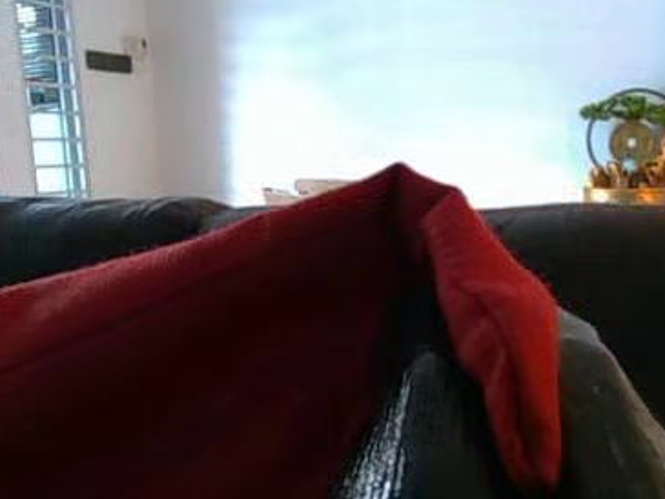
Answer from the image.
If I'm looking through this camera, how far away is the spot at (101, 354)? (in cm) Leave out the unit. 8.8
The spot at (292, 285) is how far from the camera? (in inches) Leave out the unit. 3.6
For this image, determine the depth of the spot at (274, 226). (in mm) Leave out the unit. 91
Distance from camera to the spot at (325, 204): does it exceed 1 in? yes
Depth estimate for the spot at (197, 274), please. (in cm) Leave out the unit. 9.0
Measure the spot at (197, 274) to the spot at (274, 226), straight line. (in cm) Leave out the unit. 1.1
